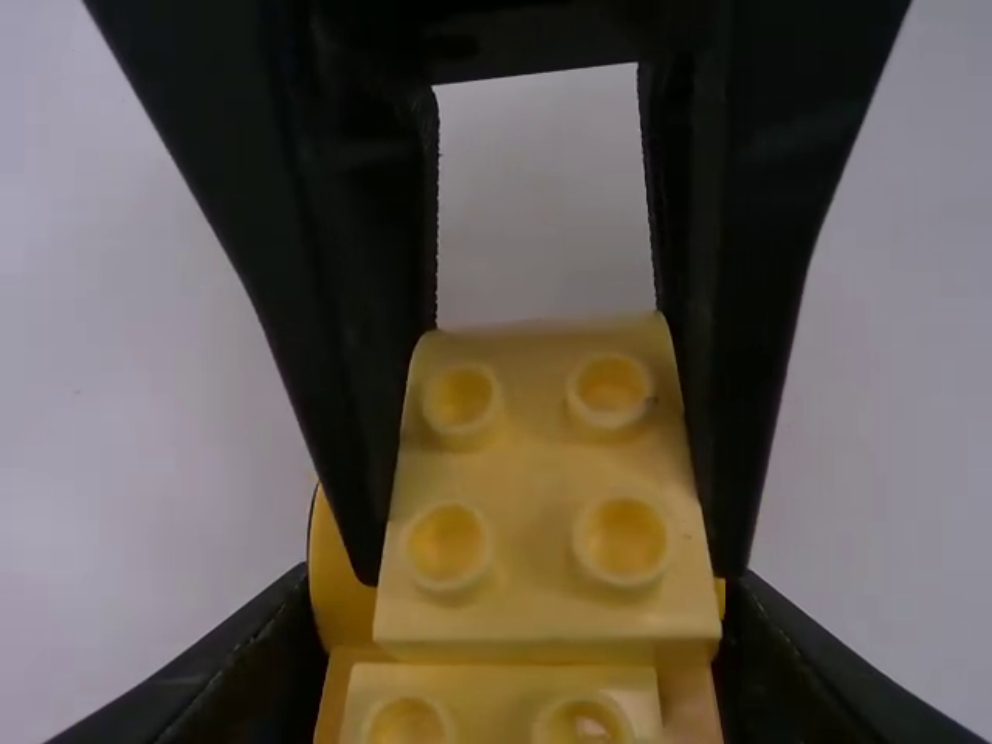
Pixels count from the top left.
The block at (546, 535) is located 4.0 centimetres from the end effector's fingertips.
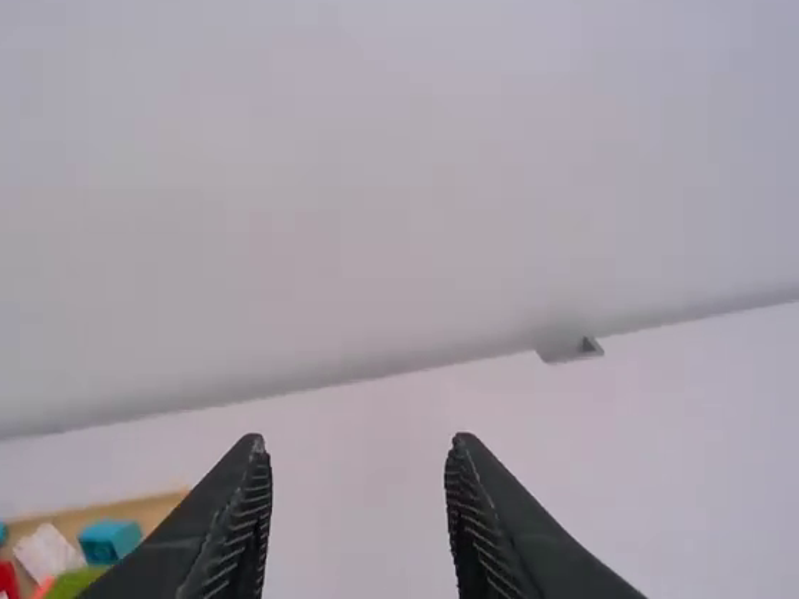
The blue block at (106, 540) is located 41.4 centimetres from the end effector's fingertips.
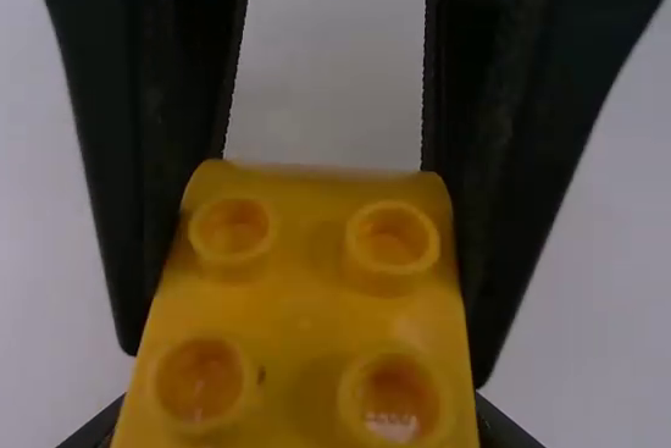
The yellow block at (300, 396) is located 5.0 centimetres from the end effector's fingertips.
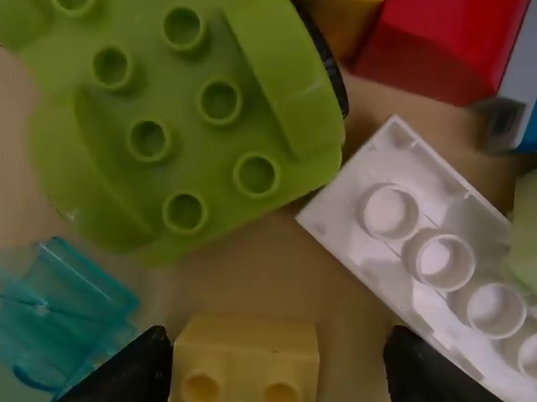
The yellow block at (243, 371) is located 1.4 centimetres from the end effector's fingertips.
